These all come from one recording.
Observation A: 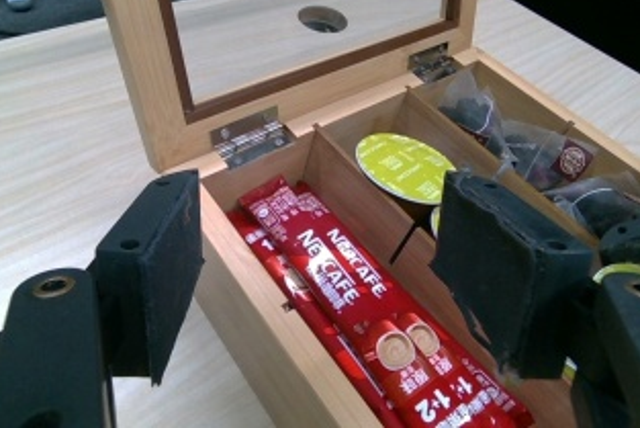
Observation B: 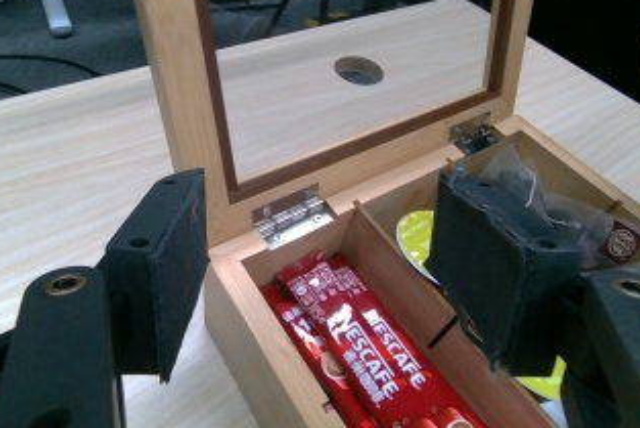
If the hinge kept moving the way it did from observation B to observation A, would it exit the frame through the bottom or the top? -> The top.
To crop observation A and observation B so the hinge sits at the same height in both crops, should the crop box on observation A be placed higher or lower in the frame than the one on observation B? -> Higher.
